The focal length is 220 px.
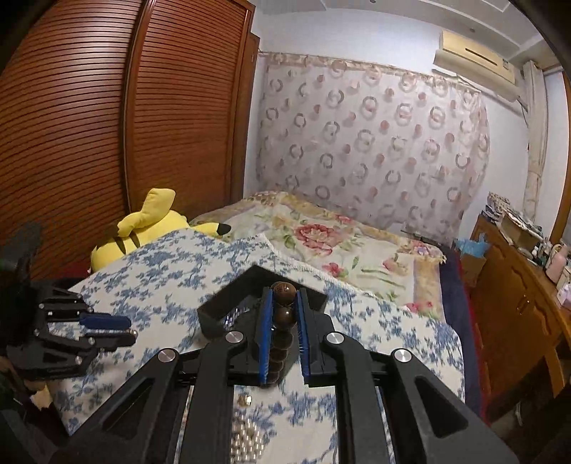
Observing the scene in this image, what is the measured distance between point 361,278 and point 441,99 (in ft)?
5.88

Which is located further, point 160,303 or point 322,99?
point 322,99

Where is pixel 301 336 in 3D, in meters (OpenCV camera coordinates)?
(0.007, 0.039, 0.083)

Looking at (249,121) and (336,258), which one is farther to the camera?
(249,121)

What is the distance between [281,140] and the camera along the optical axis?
2.09m

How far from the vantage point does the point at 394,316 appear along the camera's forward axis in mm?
340

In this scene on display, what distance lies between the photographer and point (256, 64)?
181.0 cm

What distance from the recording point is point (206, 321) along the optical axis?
245 millimetres

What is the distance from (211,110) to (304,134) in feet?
3.85

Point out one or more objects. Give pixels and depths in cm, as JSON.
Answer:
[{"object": "slatted wooden wardrobe", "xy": [125, 125], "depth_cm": 61.0}, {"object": "patterned curtain", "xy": [371, 154], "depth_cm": 178.2}, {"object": "bed", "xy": [321, 243], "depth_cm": 112.2}]

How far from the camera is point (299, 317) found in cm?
9.6

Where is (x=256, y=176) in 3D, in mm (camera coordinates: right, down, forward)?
(-310, -726, 2383)

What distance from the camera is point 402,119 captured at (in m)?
1.52

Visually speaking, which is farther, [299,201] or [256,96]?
[256,96]

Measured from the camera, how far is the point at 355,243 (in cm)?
116.3

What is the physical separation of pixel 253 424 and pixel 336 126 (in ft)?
6.99

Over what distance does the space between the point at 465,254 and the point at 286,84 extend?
7.336ft

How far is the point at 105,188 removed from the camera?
2.170 feet
